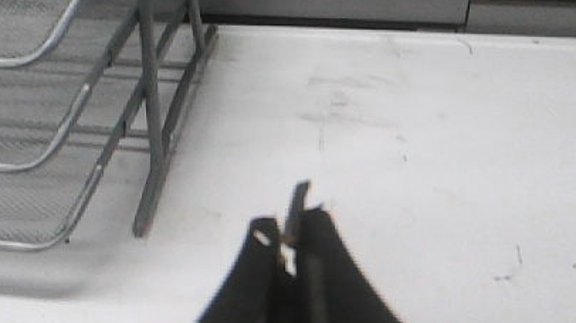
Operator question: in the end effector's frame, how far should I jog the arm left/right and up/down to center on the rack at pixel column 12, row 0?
It's 17.3 cm left and 3.8 cm down.
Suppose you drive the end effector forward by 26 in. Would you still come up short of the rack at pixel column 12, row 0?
no
